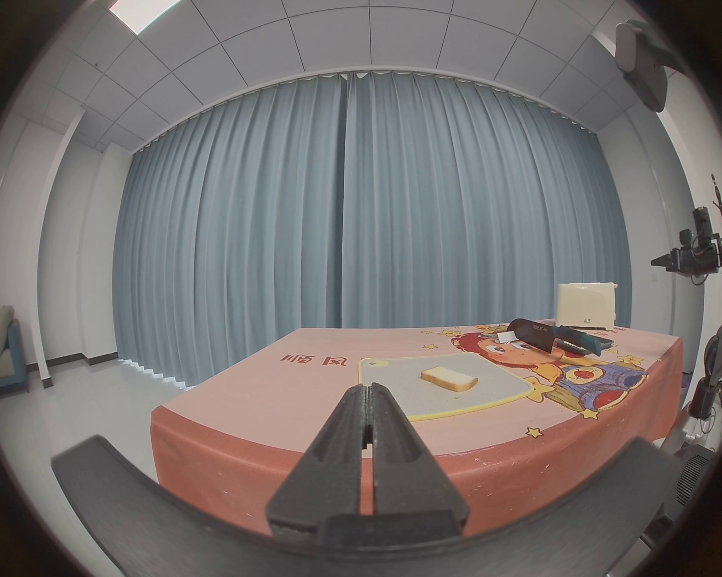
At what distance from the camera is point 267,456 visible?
5.62 inches

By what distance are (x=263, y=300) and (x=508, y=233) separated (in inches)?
70.94

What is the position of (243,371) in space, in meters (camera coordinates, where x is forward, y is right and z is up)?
(0.319, -0.220, -0.156)

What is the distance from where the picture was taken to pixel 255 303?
50.33 inches

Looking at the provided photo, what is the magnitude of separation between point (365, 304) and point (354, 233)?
45.5 cm

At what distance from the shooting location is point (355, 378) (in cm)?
31.4

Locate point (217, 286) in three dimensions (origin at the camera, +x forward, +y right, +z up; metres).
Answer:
(1.276, -1.066, 0.020)

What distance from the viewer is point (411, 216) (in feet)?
3.926

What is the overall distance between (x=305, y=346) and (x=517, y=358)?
1.653ft

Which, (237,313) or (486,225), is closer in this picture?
(486,225)

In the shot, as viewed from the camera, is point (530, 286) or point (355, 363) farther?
point (530, 286)

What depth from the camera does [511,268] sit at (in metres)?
1.173

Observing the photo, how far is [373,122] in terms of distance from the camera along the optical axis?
1.192m

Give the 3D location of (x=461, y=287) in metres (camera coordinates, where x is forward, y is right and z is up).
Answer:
(1.182, 0.651, 0.007)

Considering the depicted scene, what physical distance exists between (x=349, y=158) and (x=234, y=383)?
1.392 metres

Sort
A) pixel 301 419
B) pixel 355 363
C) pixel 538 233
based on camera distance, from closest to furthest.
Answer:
pixel 301 419, pixel 355 363, pixel 538 233

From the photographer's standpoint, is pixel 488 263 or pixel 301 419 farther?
pixel 488 263

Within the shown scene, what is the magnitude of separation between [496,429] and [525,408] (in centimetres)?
6.3

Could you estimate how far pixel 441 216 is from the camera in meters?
1.188

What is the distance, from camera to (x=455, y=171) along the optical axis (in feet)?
3.913

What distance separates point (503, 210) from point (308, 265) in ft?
4.692

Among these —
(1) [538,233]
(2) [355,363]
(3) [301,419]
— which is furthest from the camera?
(1) [538,233]

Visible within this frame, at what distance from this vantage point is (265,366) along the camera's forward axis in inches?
13.93
